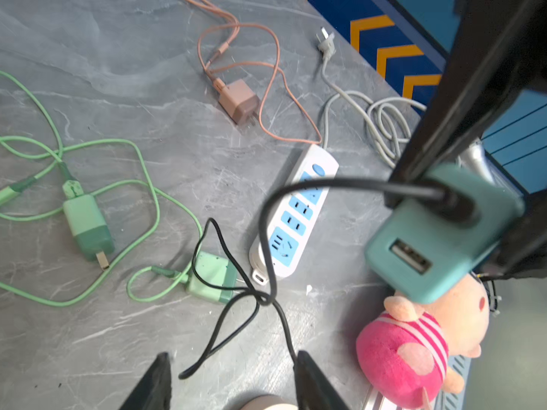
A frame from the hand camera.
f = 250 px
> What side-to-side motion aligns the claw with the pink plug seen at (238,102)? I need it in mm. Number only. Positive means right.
3
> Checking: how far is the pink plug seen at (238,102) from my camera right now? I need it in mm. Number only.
339
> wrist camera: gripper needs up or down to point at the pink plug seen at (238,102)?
up
